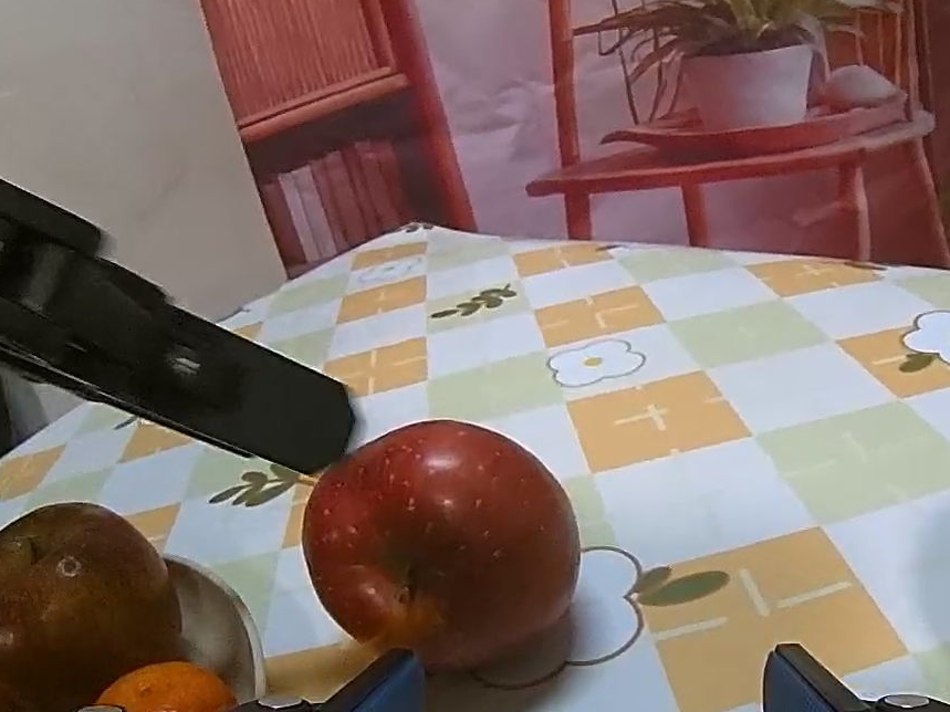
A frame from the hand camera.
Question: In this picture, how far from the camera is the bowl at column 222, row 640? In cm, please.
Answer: 19.9 cm.

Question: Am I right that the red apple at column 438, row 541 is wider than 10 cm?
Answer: No.

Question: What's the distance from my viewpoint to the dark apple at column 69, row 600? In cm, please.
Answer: 17.3 cm.

